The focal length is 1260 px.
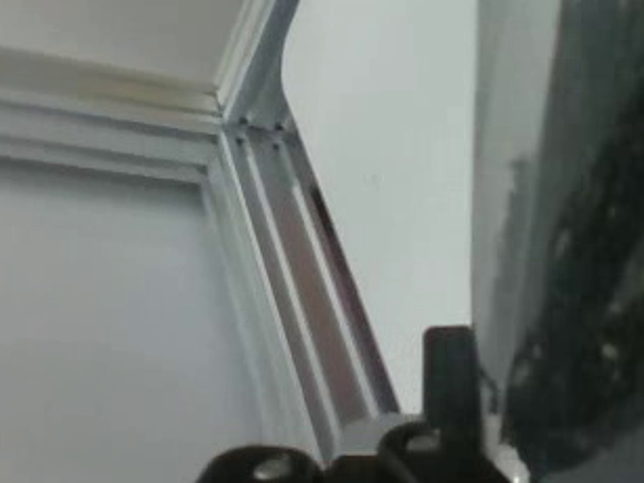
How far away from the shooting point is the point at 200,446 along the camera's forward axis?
0.760 m

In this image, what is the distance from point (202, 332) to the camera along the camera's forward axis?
83.5 centimetres

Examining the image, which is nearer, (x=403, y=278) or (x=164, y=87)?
(x=403, y=278)

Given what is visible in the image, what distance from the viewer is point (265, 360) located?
80.2cm

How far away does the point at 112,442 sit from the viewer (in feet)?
2.427

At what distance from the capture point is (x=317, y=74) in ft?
2.295

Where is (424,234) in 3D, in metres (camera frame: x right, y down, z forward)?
(0.046, -0.003, 0.568)

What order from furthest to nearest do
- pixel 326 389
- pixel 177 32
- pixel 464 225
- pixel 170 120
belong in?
pixel 177 32 > pixel 170 120 > pixel 326 389 > pixel 464 225

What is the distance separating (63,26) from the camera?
3.473 feet

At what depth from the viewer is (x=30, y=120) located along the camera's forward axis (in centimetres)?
88.3

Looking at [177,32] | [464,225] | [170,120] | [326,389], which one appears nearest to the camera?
[464,225]

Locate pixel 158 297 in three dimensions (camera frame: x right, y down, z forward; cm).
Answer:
(-10.6, 3.6, 84.7)

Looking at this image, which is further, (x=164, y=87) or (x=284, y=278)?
(x=164, y=87)

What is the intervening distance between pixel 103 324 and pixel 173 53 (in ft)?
1.175

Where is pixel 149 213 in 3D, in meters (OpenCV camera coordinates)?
(-0.120, -0.020, 0.909)

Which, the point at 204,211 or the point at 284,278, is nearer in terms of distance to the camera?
the point at 284,278

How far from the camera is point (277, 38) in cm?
88.9

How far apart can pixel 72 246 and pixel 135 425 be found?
15.2cm

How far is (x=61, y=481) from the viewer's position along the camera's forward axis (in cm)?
70.5

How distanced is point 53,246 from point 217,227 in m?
0.118

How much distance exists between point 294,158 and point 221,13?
0.937 ft

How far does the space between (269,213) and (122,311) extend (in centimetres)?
12.2

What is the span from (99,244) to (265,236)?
10.8cm
